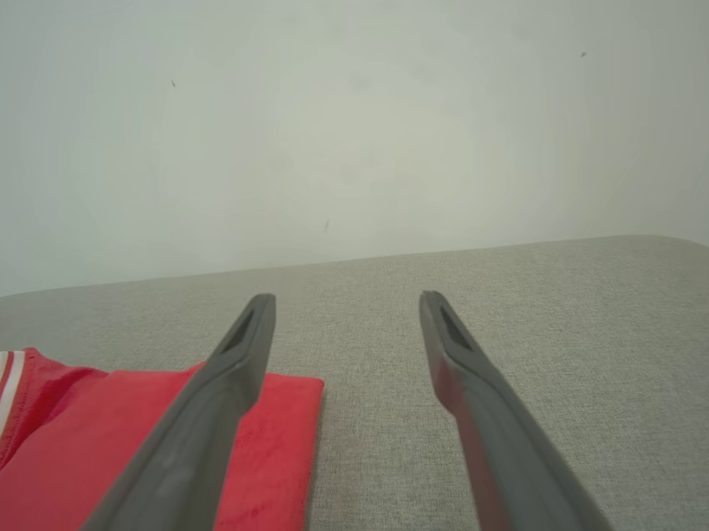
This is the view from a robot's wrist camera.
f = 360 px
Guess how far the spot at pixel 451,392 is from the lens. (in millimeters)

Depth: 81 mm.

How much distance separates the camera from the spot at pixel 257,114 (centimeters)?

Its depth is about 55.6 cm.

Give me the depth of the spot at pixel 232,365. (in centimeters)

Its depth is about 8.1 cm.

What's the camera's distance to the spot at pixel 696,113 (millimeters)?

Its depth is about 484 mm.

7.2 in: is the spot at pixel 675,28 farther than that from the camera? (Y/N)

Y.

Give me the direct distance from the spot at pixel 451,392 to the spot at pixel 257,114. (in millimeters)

My estimate is 564 mm.

